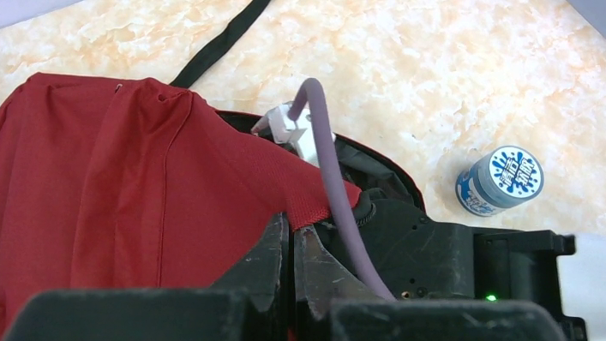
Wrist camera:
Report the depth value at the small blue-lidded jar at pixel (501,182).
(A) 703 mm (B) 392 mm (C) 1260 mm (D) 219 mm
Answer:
B
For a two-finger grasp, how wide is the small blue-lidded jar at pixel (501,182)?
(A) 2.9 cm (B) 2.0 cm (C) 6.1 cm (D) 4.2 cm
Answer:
C
